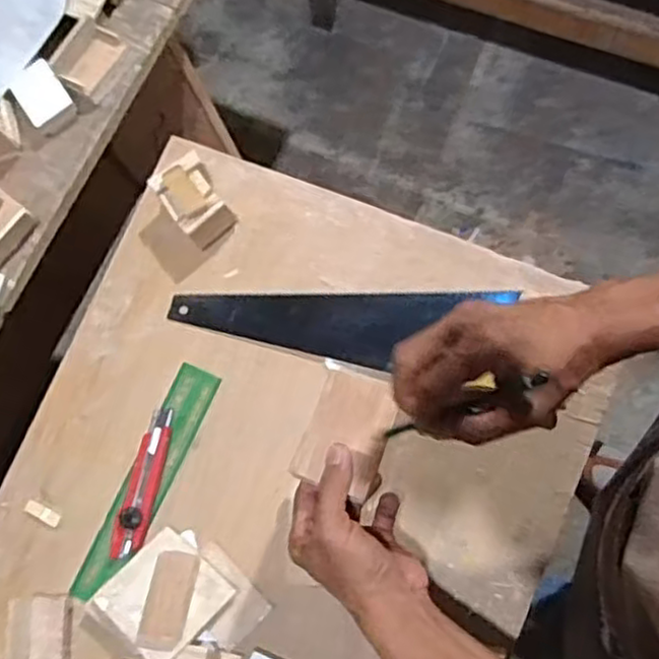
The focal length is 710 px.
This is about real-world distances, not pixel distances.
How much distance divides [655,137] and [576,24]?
296mm

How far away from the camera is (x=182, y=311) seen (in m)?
0.752

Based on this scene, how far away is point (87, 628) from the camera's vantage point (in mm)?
670

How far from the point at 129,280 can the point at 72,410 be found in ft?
0.490

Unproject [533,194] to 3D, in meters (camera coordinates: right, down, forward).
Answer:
(0.446, -0.290, 1.573)

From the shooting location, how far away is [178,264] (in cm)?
77.1

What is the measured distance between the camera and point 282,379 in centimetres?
72.0

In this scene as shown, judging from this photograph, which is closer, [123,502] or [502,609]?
[502,609]

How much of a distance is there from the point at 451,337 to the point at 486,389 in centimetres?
3.8

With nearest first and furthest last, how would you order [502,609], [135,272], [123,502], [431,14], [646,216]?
[502,609], [123,502], [135,272], [646,216], [431,14]

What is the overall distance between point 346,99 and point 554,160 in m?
0.500

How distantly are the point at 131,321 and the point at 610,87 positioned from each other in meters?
1.312

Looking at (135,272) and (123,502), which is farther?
(135,272)

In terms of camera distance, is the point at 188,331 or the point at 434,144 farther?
the point at 434,144

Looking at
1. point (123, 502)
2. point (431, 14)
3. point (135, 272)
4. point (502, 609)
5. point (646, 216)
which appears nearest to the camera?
point (502, 609)

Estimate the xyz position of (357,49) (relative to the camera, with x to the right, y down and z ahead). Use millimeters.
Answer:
(70, -653, 1761)

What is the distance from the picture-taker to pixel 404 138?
66.05 inches

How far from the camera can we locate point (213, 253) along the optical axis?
76.9 cm

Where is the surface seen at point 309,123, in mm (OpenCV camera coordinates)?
(-45, -474, 1725)

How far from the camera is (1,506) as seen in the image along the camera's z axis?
2.357ft

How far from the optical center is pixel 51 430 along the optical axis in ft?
2.411

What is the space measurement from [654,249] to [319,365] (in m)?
1.075

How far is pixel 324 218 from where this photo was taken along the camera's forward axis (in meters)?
0.760
